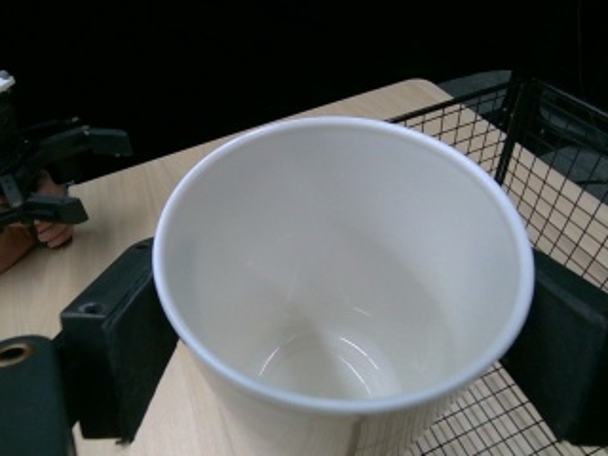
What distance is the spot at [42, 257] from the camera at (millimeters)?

Around 426 millimeters.

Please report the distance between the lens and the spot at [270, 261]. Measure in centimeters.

Maybe 11.0 centimeters.

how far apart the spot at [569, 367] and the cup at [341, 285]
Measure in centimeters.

About 6.6 centimeters.

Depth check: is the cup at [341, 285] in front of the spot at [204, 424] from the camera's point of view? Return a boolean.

true

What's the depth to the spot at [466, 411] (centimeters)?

28.1 centimeters or so.

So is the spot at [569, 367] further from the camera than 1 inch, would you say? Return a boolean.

true

